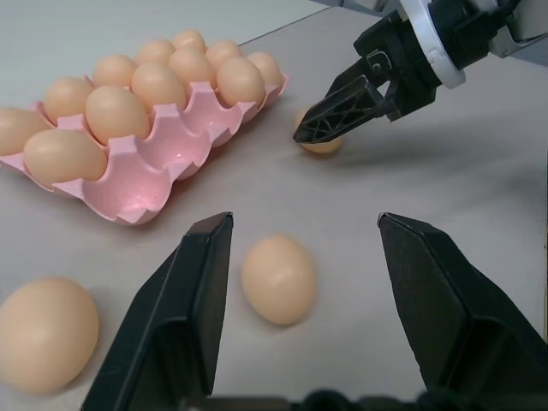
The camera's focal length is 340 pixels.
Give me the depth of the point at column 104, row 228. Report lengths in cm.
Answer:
around 21.0 cm
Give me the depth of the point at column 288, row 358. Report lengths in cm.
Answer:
around 16.4 cm
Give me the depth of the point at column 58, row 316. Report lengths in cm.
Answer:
around 13.4 cm
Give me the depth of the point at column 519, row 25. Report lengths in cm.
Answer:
around 18.8 cm
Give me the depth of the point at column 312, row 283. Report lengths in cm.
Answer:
around 16.8 cm
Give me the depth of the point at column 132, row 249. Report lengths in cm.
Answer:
around 20.0 cm
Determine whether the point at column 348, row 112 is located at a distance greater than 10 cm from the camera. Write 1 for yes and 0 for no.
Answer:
1
